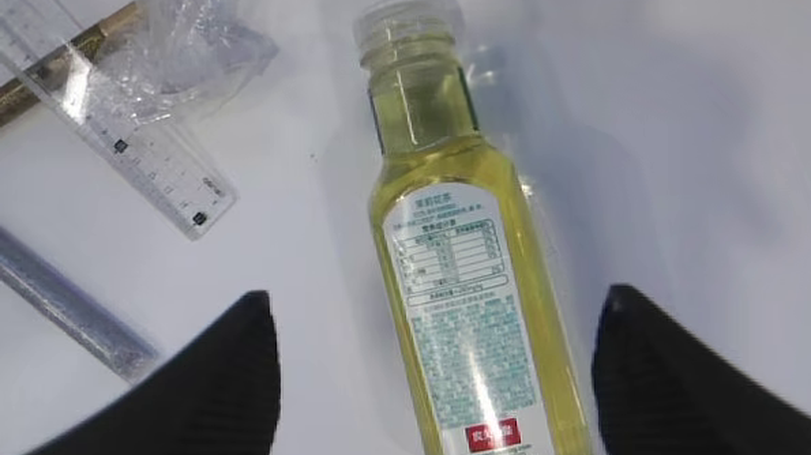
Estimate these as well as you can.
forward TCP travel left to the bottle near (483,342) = 3.4 inches
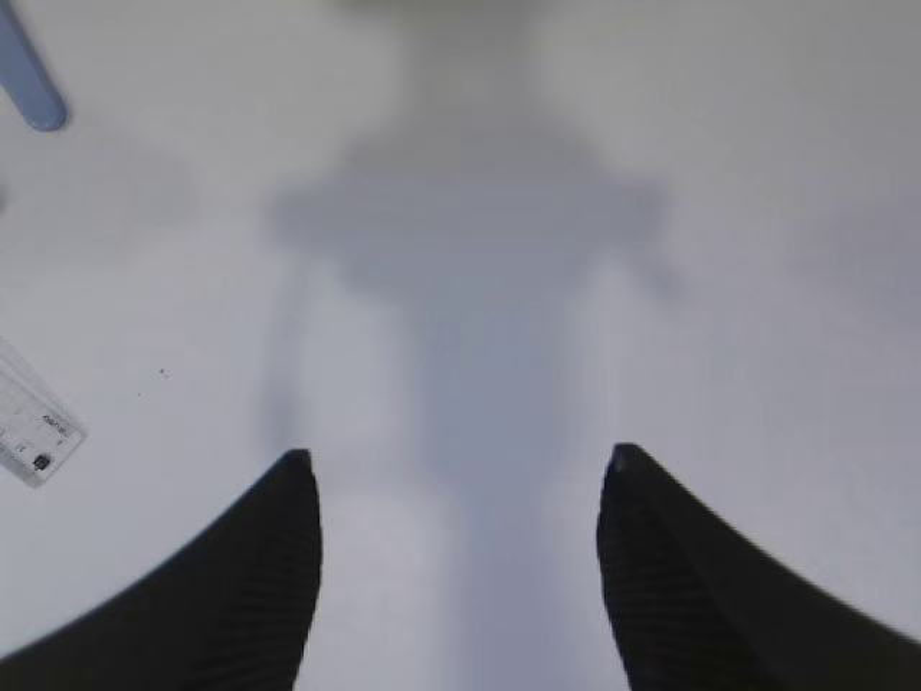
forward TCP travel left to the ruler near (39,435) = 5.9 inches
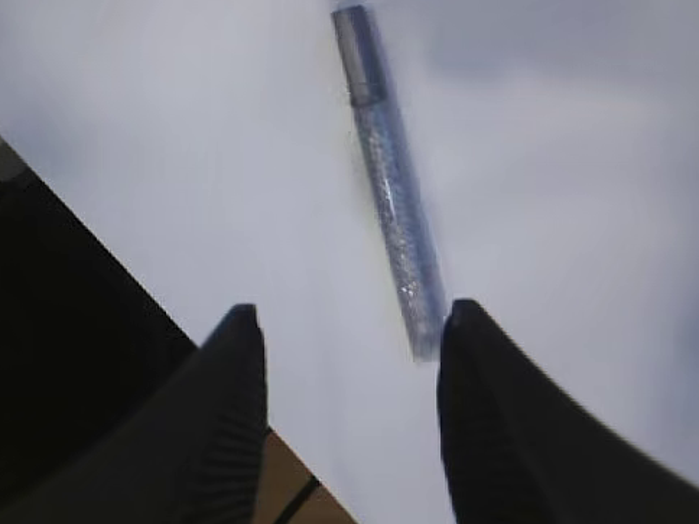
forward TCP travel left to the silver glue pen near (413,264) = 4.6 inches
